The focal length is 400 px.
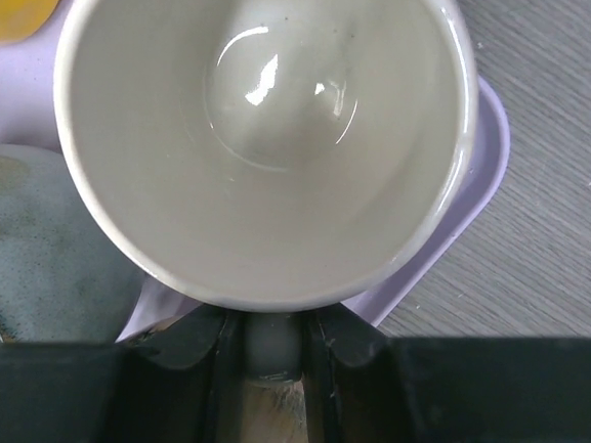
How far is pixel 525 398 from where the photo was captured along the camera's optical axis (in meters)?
0.03

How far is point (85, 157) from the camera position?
0.08 meters

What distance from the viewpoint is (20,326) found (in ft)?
0.36

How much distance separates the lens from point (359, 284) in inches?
3.51

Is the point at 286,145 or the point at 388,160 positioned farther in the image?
the point at 286,145

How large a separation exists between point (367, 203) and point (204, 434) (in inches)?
2.61

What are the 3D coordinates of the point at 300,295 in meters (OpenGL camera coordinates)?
(0.001, -0.016, -0.090)

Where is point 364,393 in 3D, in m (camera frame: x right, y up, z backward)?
(0.008, -0.021, -0.049)

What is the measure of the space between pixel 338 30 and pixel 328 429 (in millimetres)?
102

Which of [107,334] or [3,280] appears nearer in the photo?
[3,280]

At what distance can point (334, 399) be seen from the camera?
2.63 inches

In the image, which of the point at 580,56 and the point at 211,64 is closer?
the point at 211,64

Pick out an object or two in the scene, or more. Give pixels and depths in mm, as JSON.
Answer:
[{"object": "white cup", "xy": [265, 132], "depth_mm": 134}]

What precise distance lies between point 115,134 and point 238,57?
0.05m

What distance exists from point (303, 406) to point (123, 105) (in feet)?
0.42

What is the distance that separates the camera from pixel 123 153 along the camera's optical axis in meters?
0.09

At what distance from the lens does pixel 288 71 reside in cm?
12.8

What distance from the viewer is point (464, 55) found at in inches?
3.01
